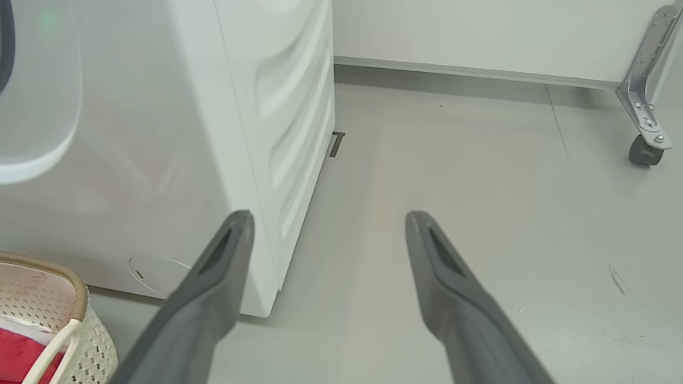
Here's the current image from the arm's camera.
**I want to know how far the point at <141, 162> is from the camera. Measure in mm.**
310 millimetres

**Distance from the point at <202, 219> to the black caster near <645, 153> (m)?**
0.76 metres

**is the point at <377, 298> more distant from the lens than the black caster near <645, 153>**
no

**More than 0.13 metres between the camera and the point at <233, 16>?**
yes

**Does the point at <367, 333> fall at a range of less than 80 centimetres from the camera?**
yes

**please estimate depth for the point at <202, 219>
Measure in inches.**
14 inches

